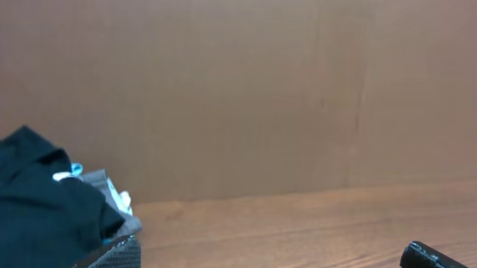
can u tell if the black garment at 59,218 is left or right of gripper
Left
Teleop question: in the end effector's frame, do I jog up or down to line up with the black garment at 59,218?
Down
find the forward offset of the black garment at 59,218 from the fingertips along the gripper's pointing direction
21.6 centimeters
